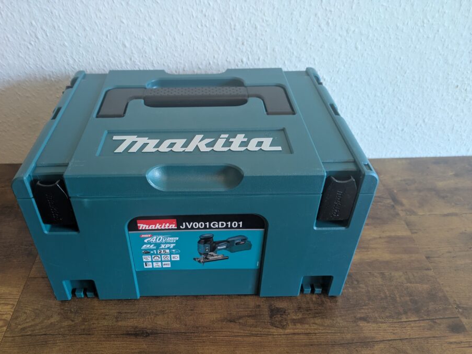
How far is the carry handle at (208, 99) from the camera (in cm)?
54.9
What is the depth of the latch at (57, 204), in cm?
44.0
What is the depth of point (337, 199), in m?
0.434
